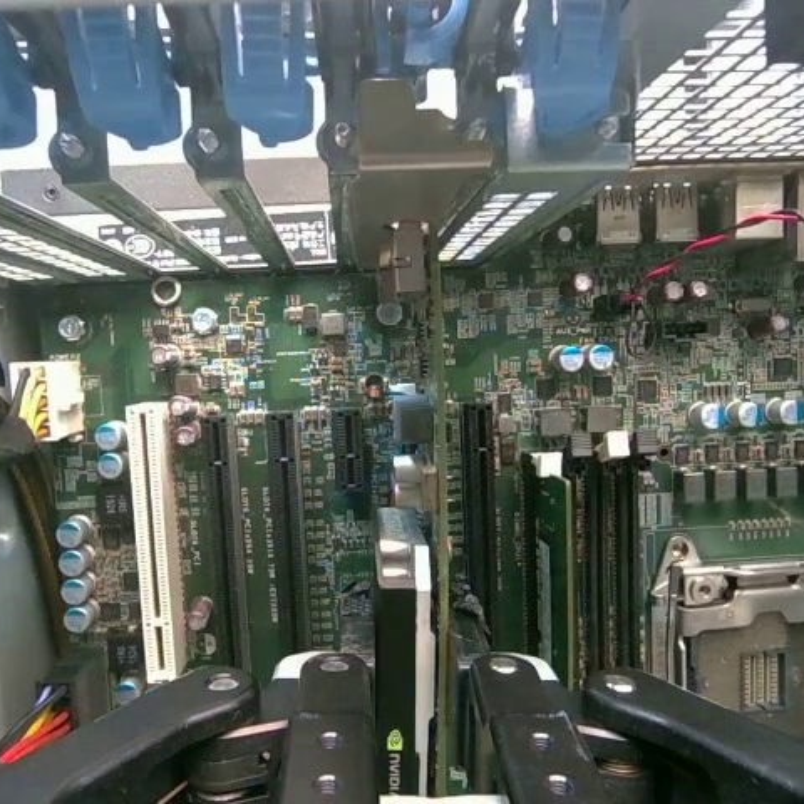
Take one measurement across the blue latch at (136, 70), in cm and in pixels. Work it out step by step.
Real size ≈ 1.3 cm
Opposite edges: (77, 86), (169, 62)
Size in pixels = √((169 − 77)² + (86 − 62)²) = 95 px
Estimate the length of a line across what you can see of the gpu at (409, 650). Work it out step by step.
Real size ≈ 1.1 cm
Opposite edges: (376, 650), (434, 650)
Size in pixels = 434 − 376 = 58 px
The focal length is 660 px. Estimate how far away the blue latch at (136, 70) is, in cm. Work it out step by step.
Depth = focal length × real size / size in pixels = 660 × 1.3 / 95 = 9.0 cm
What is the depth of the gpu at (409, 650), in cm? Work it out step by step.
Depth = focal length × real size / size in pixels = 660 × 1.1 / 58 = 12.5 cm
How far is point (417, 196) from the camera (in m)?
0.117
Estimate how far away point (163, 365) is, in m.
0.207
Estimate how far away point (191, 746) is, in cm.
8.9
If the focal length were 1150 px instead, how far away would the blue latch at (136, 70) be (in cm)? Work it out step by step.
Depth = focal length × real size / size in pixels = 1150 × 1.3 / 95 = 15.7 cm
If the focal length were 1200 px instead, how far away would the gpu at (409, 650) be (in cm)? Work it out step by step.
Depth = focal length × real size / size in pixels = 1200 × 1.1 / 58 = 22.8 cm
